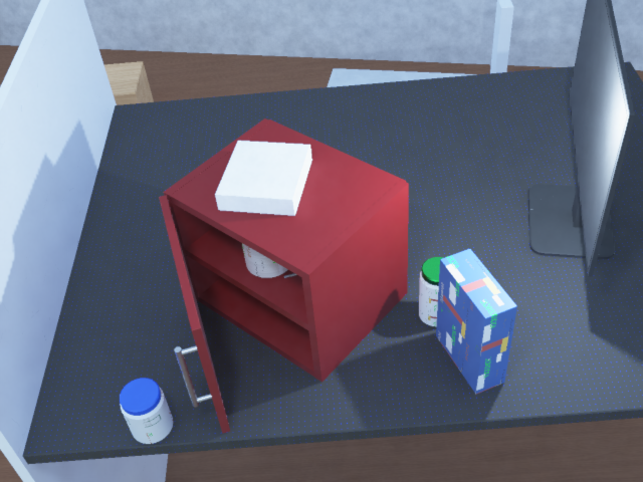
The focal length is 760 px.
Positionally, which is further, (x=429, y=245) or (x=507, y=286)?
(x=429, y=245)

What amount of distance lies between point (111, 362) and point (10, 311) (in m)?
0.22

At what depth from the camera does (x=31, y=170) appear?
1.48m

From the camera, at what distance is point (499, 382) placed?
1363 mm

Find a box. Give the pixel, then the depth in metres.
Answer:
[474,320], 1.254 metres

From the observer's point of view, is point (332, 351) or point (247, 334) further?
point (247, 334)

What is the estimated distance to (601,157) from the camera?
1.31 m

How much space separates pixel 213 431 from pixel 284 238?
0.37 metres

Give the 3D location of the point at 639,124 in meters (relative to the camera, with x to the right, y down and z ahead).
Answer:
(0.783, -0.288, 1.878)

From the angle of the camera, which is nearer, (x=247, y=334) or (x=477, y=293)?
(x=477, y=293)

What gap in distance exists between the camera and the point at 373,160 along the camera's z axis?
6.073 ft

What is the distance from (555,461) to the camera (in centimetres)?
227.4

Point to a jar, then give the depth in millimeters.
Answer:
(146, 411), 1268 millimeters

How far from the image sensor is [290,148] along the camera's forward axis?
54.04 inches

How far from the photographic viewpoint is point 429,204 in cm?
172.4

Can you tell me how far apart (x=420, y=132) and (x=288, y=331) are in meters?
0.71

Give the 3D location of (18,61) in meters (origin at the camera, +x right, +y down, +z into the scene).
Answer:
(-0.587, -0.347, 1.477)

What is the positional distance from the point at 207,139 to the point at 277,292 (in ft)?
2.40

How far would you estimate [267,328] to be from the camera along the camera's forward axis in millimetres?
1477
